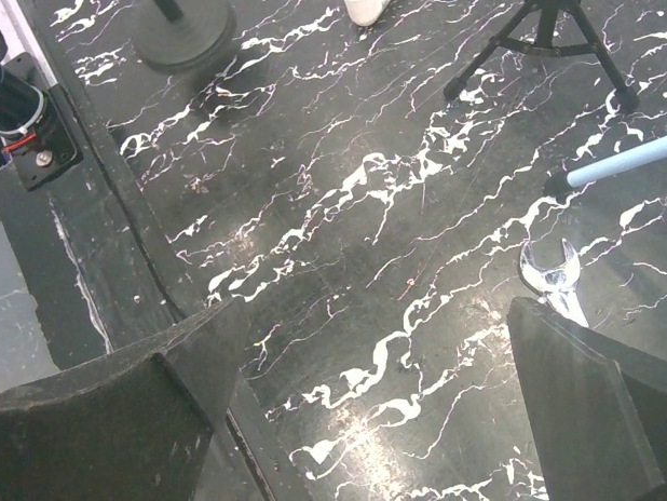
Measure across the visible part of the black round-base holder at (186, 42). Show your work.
Physical size ≈ 11.2 cm
Edges: (133, 30), (236, 26)
Apparent size = √((236 − 133)² + (30 − 26)²) = 103 px
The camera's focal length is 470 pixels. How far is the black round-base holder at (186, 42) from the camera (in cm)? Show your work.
Depth = focal length × physical size ÷ apparent size = 470 × 11.2 ÷ 103 = 51.1 cm
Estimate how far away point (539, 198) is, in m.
0.402
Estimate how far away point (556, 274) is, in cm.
37.2
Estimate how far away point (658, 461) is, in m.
0.070
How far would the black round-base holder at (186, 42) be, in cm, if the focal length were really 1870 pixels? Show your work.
Depth = focal length × physical size ÷ apparent size = 1870 × 11.2 ÷ 103 = 203.3 cm
